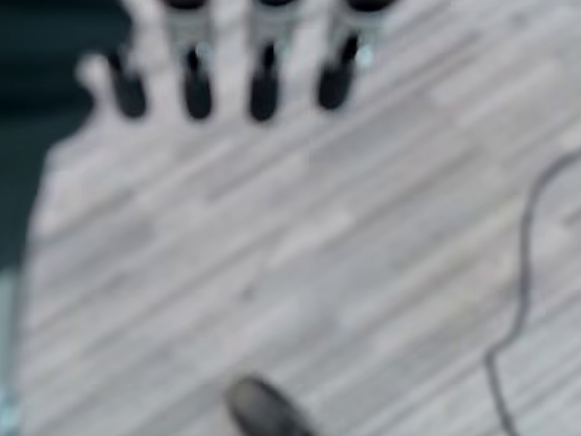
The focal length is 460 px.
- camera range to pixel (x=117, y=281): 64 centimetres
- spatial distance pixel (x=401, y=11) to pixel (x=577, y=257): 45 centimetres
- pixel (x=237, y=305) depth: 62 centimetres
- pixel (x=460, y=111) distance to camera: 70 centimetres
